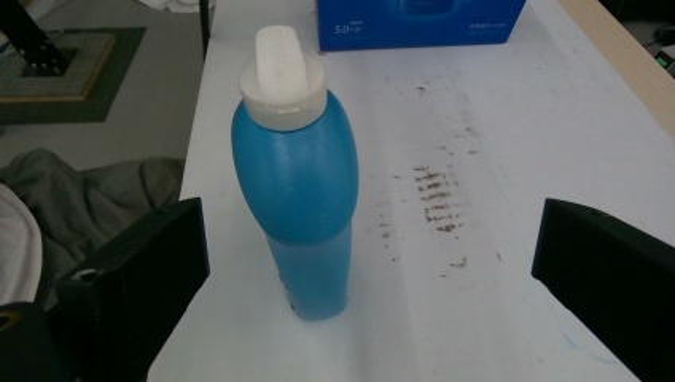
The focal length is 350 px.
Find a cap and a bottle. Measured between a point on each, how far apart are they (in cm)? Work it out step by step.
Cap: pixel (282, 77), depth ≈ 11.9 cm
Bottle: pixel (293, 148), depth ≈ 13.1 cm
Offset across the image ≈ 2.4 cm
Depth offset = 13.1 - 11.9 = 1.2 cm
Total distance = √(offset across the image² + depth offset²) = √(2.4² + 1.2²) = 2.7 cm
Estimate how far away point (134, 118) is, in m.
1.28
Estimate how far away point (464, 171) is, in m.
0.34
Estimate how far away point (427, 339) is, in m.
0.25
